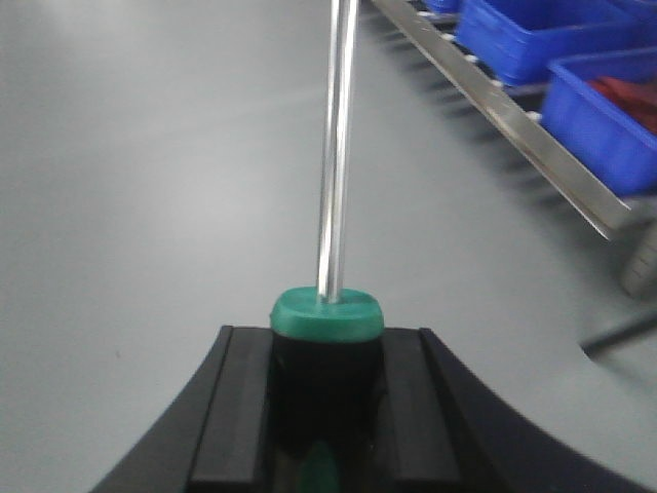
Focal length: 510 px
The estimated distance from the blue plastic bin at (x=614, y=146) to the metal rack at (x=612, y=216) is 15 cm.
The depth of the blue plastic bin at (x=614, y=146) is 111 cm.
